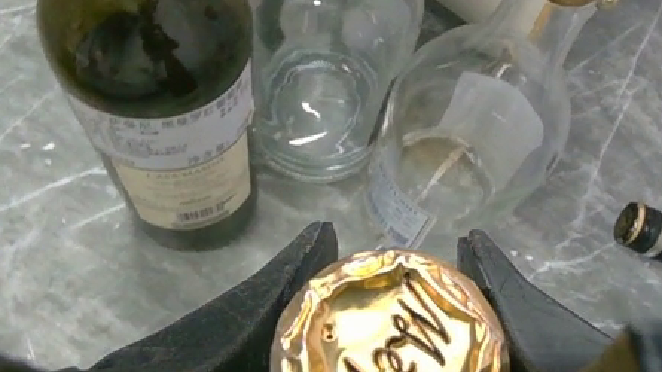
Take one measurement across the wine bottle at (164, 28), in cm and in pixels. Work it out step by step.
Real span ~ 7.0 cm
Opposite edges: (39, 31), (250, 27)
Apparent span = sqrt((250 - 39)**2 + (31 - 27)**2) = 211 px
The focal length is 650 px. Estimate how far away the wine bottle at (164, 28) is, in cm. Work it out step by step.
Depth = focal length * real span / apparent span = 650 * 7.0 / 211 = 21.6 cm
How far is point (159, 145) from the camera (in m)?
0.250
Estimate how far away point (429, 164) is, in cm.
32.5
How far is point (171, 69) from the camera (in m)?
0.221
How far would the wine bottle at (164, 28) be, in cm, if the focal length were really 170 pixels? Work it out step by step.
Depth = focal length * real span / apparent span = 170 * 7.0 / 211 = 5.6 cm
